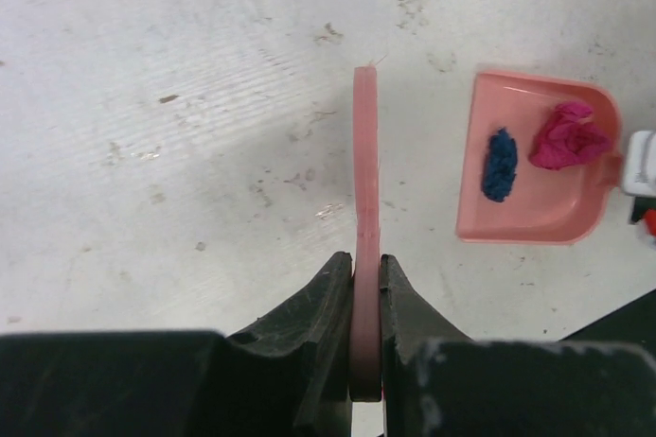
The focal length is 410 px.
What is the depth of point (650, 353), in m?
0.463
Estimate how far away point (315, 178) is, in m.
0.325
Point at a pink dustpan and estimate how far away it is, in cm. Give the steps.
Position in the image: (549, 214)
Endpoints: (532, 243), (553, 79)
Apparent size = sqrt((553 - 532)**2 + (243 - 79)**2) = 165 px
Physical size ~ 14.9 cm
Depth = focal length * physical size / apparent size = 410 * 14.9 / 165 = 37.0 cm
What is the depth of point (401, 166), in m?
0.342
